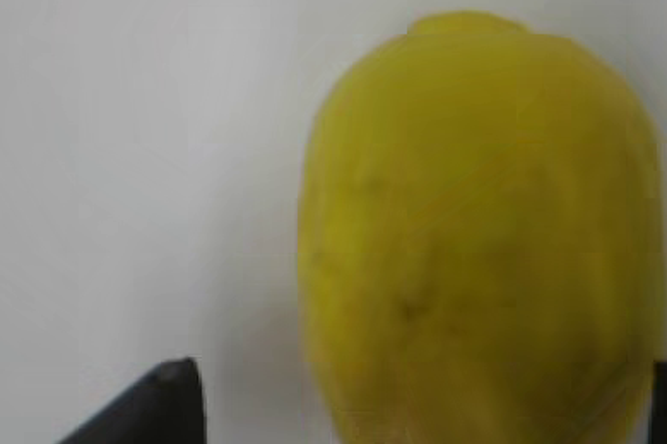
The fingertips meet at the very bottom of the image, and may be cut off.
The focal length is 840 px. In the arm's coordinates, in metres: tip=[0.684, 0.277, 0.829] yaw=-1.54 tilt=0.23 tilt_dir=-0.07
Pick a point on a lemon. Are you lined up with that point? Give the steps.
Lemon: pixel (479, 275)
Where the gripper would land: (427, 428)
Gap right in the picture: about 0.006 m
Gap up in the picture: about 0.026 m
Picture right, in the arm's axes = (cos(yaw), sin(yaw)) = (cos(-1.54), sin(-1.54)) = (0.031, -1.000)
Picture up, in the arm's axes = (-sin(yaw), cos(yaw)) = (1.000, 0.031)
Move = gap right * picture right + gap up * picture up = 0.006 * (0.031, -1.000) + 0.026 * (1.000, 0.031) = (0.026, -0.005) m
Target = tip + move = (0.684, 0.277) + (0.026, -0.005) = (0.710, 0.272) m
Distance to move = sqrt(0.026^2 + (-0.005)^2) = 0.026 m
Lined up (within 0.02 m)? 0.026 >= 0.02, so no
